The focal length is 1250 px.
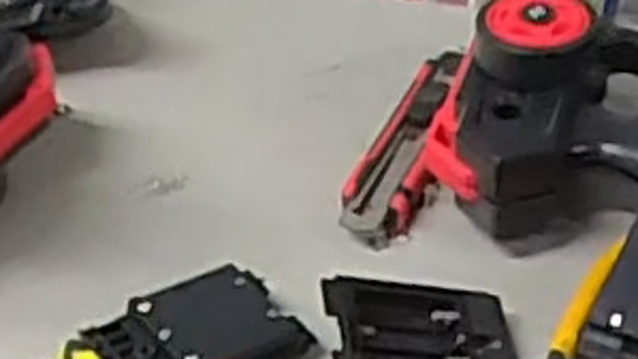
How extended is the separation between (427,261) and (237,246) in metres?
0.092

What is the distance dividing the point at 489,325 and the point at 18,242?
23.0 cm

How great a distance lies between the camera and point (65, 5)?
672 mm

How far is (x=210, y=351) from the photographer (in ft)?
1.633

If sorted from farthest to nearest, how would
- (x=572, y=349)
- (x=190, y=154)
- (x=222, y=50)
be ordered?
(x=222, y=50) → (x=190, y=154) → (x=572, y=349)

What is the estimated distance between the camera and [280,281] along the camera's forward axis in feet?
1.864

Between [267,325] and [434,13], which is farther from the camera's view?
[434,13]

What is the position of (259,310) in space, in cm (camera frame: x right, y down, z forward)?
(-2.5, 5.5, 52.5)

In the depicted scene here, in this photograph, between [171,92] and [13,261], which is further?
[171,92]

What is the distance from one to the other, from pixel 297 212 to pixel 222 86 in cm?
12.5

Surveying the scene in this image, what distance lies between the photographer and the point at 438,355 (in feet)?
1.684

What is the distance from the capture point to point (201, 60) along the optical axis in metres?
0.719

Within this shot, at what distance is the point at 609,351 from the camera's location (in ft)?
1.660

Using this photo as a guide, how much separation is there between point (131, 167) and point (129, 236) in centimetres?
5.2

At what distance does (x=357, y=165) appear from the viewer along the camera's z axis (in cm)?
61.4

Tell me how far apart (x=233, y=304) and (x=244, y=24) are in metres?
0.263

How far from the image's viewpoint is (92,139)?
0.671 metres

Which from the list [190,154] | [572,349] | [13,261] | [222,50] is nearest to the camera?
[572,349]

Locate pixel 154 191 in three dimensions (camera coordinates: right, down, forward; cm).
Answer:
(-8.2, 0.6, 62.9)

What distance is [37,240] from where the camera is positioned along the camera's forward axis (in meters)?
0.605

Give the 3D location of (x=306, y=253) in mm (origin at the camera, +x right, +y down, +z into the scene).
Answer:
(-6, 34, 585)

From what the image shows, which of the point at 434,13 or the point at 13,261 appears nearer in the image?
the point at 13,261

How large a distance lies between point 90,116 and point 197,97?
59mm
